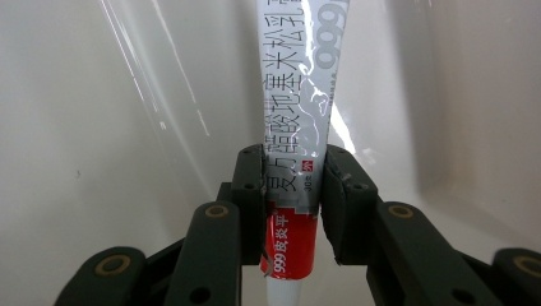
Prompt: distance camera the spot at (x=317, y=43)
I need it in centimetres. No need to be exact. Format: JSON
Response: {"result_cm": 8}

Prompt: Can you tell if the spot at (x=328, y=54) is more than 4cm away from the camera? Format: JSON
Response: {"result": true}

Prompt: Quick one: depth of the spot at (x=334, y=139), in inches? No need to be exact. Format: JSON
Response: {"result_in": 6}

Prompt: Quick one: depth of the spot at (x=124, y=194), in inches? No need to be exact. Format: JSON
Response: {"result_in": 6}

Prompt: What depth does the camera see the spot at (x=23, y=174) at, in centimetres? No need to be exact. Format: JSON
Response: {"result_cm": 15}

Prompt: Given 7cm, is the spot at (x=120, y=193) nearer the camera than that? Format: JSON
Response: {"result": false}

